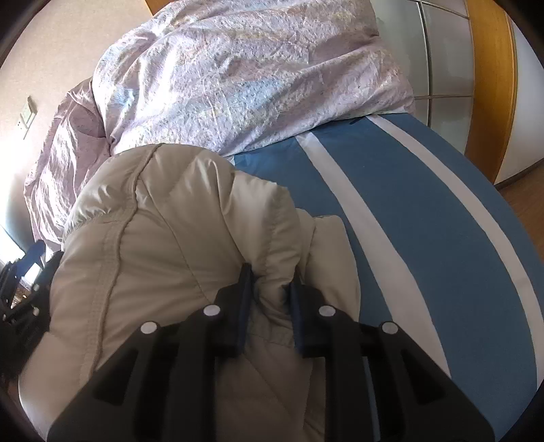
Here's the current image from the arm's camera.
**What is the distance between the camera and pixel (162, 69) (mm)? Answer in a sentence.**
The depth of pixel (162, 69) is 233 mm.

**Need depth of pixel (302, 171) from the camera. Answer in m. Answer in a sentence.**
Seen from the camera, pixel (302, 171) lies at a depth of 0.253 m.

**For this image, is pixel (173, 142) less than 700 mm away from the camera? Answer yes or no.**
yes

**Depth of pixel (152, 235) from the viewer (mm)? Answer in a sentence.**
Relative to the camera, pixel (152, 235) sits at a depth of 112 mm.

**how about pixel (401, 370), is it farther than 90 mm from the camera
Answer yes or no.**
no

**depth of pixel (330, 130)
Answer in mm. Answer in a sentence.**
Pixel (330, 130) sits 299 mm from the camera.

